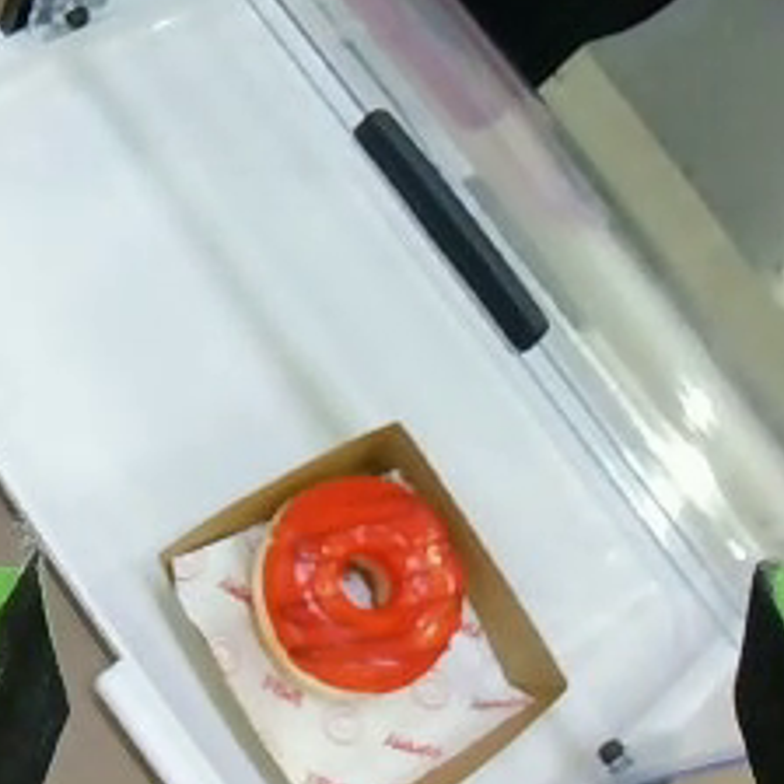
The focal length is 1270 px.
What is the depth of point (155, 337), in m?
0.565
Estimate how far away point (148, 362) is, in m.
0.557
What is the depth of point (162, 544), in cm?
52.1
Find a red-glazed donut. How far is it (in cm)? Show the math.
Position in the image: (365, 530)
Edges: (360, 477), (360, 691)
Size in pixels = 691 − 477 = 214 px
Real size ≈ 9.1 cm
Distance = focal length × real size ÷ size in pixels = 1270 × 9.1 ÷ 214 = 54.0 cm
